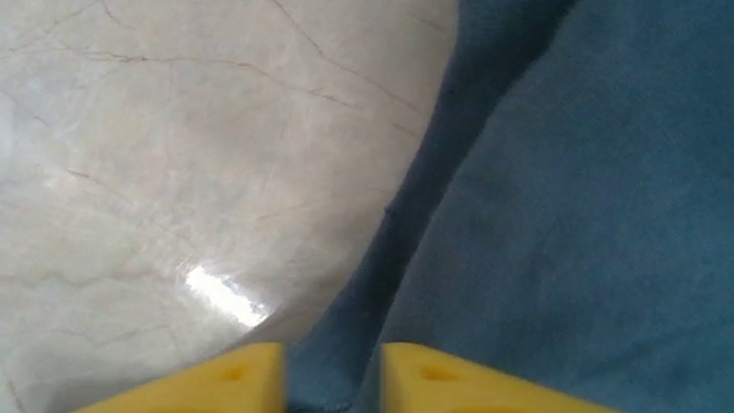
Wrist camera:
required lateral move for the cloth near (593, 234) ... Right
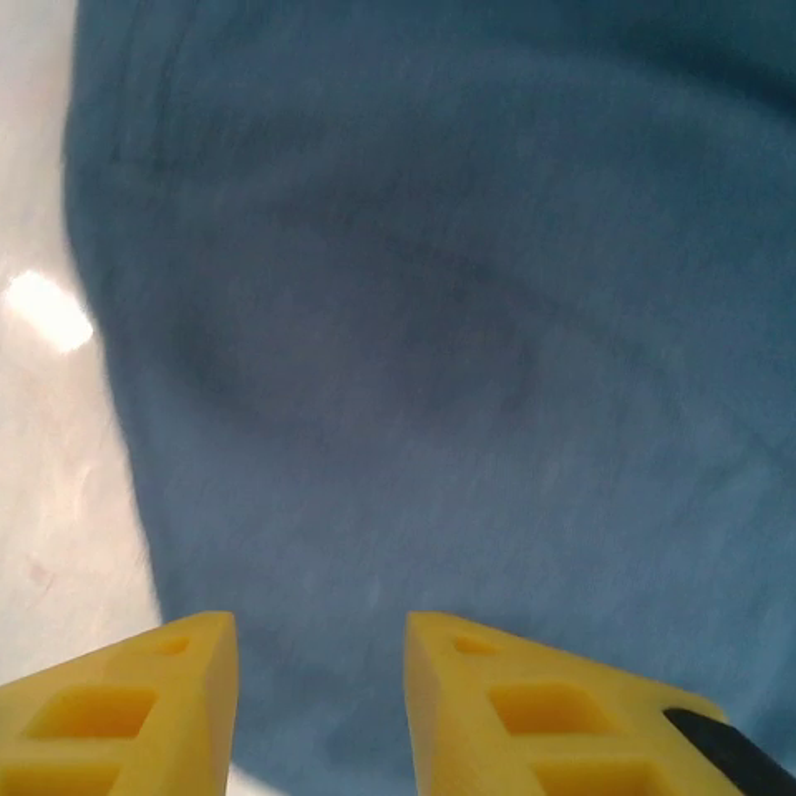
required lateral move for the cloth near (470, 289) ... Right
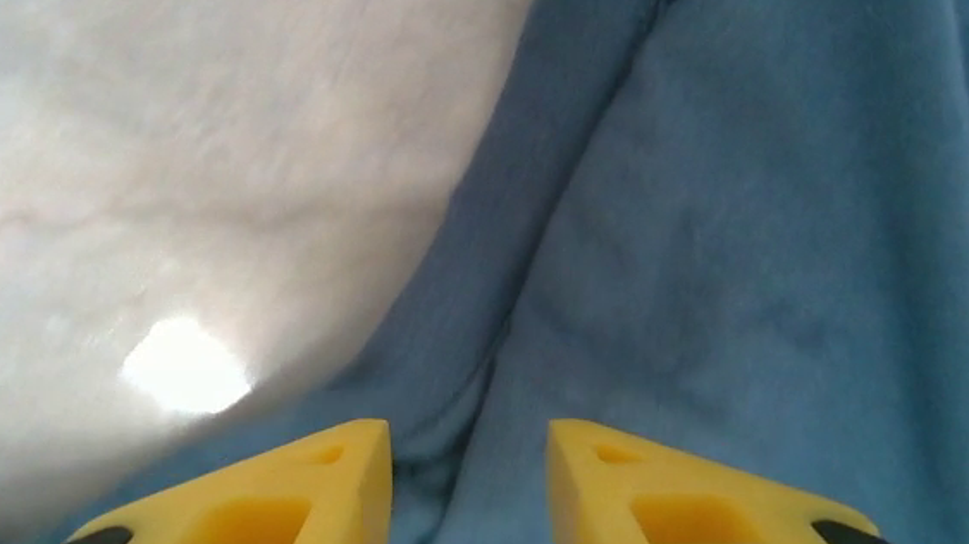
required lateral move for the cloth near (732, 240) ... Right
